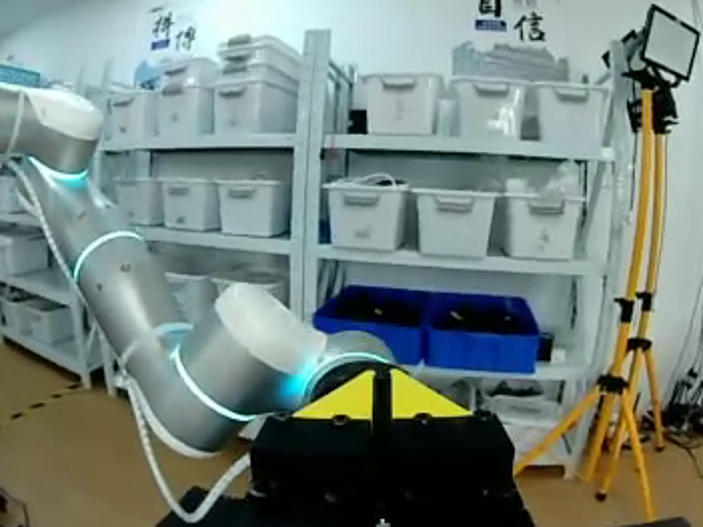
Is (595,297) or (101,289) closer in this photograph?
(101,289)

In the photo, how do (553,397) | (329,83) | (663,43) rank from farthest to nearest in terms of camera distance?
(553,397) → (329,83) → (663,43)

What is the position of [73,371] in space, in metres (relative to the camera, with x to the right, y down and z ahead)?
(-1.757, 0.719, 2.186)

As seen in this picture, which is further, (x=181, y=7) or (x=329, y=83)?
(x=181, y=7)

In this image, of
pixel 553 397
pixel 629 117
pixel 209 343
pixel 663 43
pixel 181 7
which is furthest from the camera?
pixel 181 7

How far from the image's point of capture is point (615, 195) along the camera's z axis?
1296 millimetres

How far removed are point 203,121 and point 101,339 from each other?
1.312 metres

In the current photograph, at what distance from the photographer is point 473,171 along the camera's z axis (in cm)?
180.3

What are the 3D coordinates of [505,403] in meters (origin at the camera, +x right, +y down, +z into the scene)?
(0.648, 0.617, 1.667)

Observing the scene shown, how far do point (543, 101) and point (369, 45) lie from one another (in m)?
1.011

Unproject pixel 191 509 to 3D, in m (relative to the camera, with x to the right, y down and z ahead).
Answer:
(-0.215, 0.328, 0.461)

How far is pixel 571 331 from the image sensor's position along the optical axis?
5.983ft

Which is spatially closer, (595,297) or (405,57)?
(595,297)

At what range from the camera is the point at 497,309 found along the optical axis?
1.882 metres

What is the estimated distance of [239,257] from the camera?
2.154m

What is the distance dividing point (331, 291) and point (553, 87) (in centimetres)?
131.9

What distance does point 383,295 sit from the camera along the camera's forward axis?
203.6 cm

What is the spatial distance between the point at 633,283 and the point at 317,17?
1.972 m

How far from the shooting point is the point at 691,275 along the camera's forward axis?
1.713m

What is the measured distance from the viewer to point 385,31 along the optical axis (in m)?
1.914

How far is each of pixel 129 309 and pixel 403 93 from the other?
4.245 ft

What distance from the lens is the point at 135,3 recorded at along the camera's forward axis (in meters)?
2.233

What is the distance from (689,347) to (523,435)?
1.215 m
